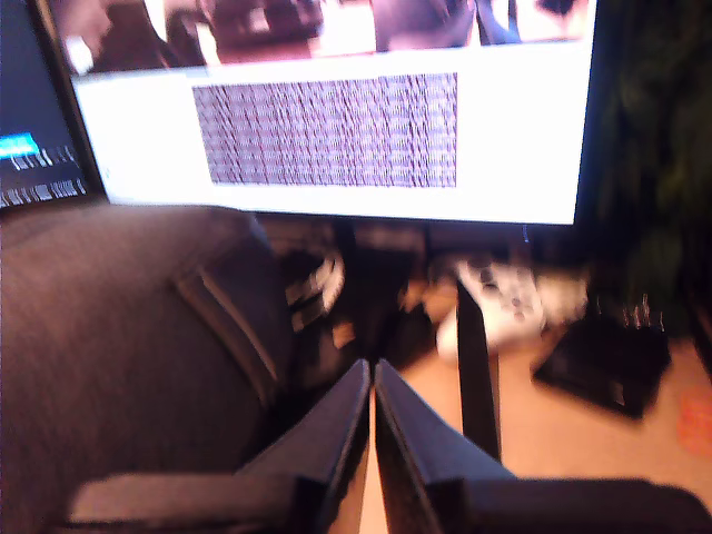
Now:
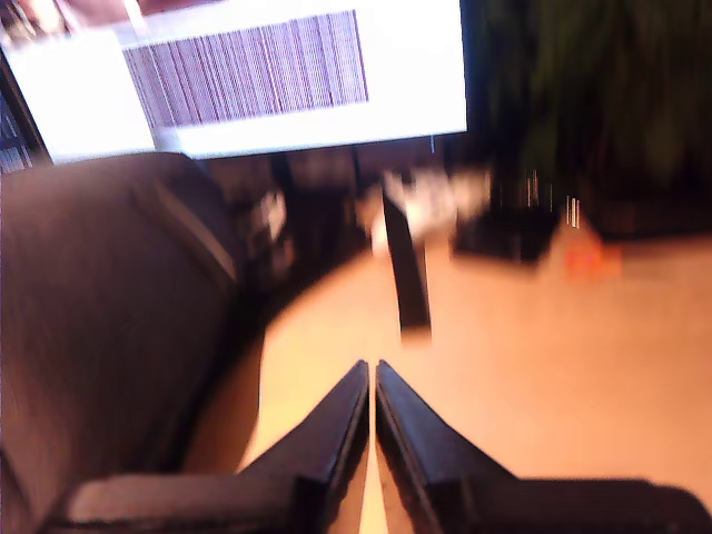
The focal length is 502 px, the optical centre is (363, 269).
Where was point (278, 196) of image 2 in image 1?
[337, 263]
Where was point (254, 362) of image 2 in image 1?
hidden
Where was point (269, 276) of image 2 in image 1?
[315, 369]
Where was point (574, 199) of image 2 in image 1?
[691, 335]
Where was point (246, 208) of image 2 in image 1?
[301, 276]
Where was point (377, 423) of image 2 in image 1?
on the gripper
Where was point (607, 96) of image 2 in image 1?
out of view
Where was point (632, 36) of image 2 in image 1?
out of view
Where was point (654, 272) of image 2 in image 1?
out of view
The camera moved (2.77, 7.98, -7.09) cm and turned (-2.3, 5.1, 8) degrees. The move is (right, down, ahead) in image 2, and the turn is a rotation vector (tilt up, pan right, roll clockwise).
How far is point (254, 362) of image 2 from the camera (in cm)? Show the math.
Match in image 1: hidden, so can't triangulate
Depth ≈ 45.9 cm
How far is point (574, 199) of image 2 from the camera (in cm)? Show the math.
Match in image 1: (691, 335)
Lens distortion: small
Without the rotation = (691, 335) rotated by (2.3, -5.1, -8) degrees = (634, 271)
Shift in y = 271 - 199 = 72 px
Pixels from centre = 271 - 269 = 2 px
Depth = (focal length * move down - pixels from centre * move ahead) / shift = (502 * 7.98 - 2 * (-7.09)) / 72 = (4005.96 - (-14.18)) / 72 = 4020.14 / 72 = 55.8 cm
